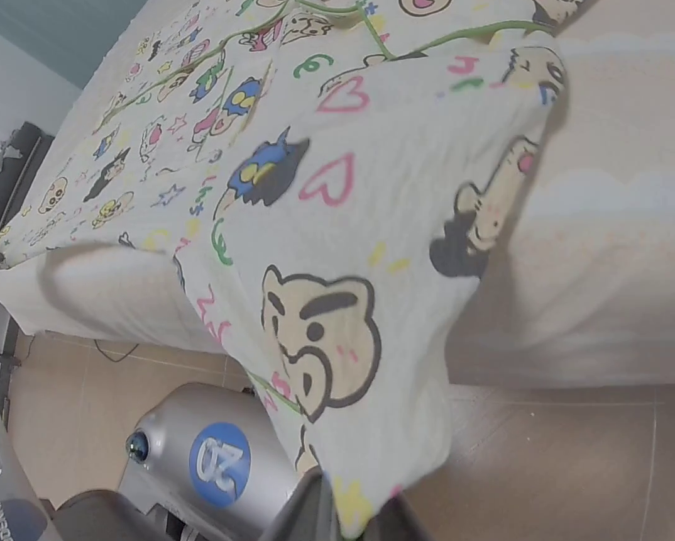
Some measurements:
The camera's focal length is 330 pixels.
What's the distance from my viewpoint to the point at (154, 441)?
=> It's about 36 centimetres away.
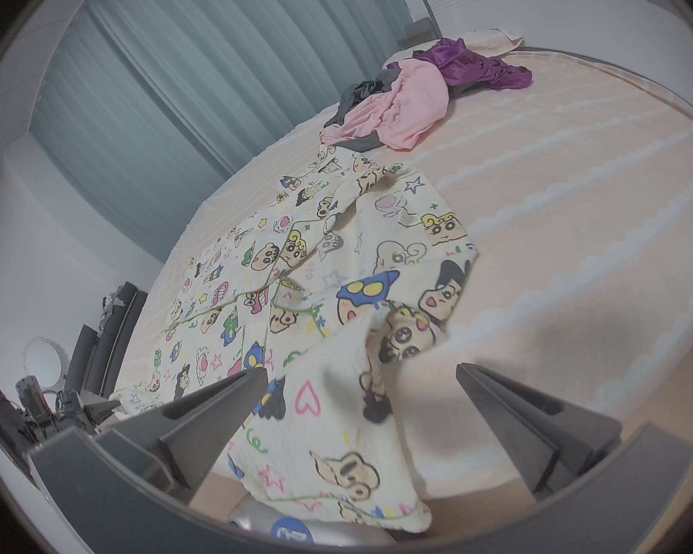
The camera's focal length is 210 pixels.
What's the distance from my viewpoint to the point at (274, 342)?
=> It's about 19 centimetres away.
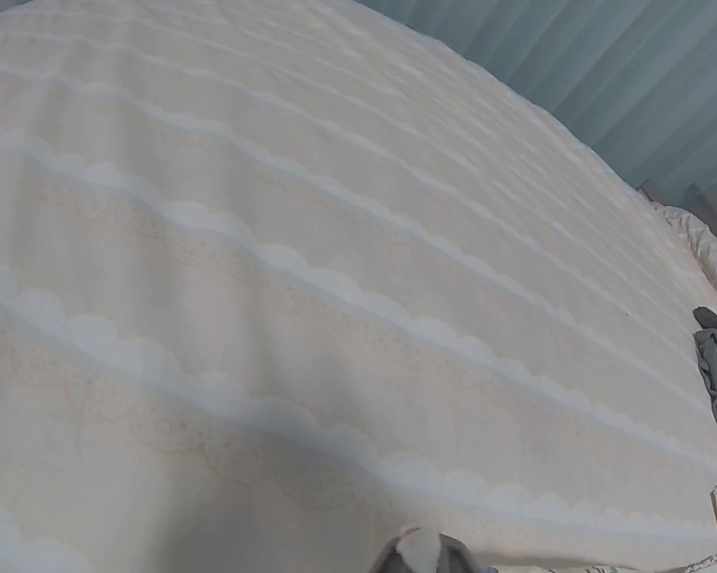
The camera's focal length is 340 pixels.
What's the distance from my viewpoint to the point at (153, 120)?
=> It's about 21 centimetres away.
